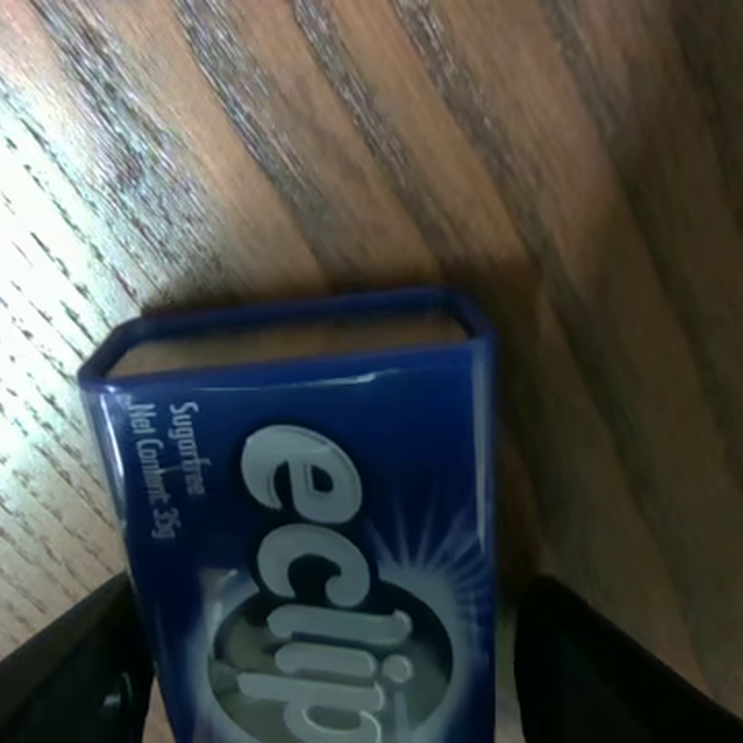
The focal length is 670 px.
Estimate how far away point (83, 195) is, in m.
0.075
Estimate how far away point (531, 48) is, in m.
0.070
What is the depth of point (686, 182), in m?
0.076
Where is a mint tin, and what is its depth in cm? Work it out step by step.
Pixel: (325, 514)
Endpoints: (120, 519), (491, 514)
Size in the image = √((491 − 120)² + (519 − 514)²) = 371 px
Actual size ≈ 3.7 cm
Depth = focal length × actual size / size in the image = 670 × 3.7 / 371 = 6.7 cm
